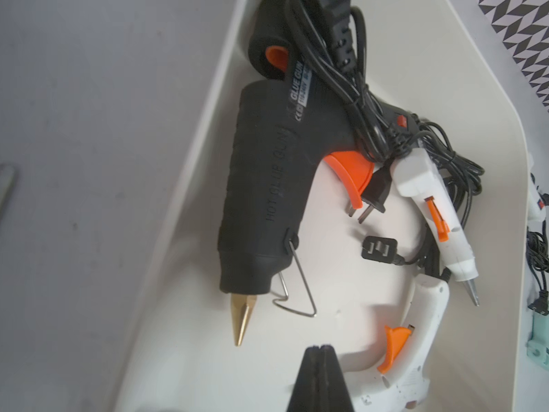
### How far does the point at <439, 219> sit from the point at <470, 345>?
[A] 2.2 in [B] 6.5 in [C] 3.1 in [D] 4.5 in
[D]

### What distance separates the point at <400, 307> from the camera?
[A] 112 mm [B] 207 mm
[B]

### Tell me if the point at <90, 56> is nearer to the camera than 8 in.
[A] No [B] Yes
[B]

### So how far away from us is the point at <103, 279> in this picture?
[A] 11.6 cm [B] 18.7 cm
[A]

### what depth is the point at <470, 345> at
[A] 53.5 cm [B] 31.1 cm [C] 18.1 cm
[C]

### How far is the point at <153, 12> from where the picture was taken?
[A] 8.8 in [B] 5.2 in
[B]

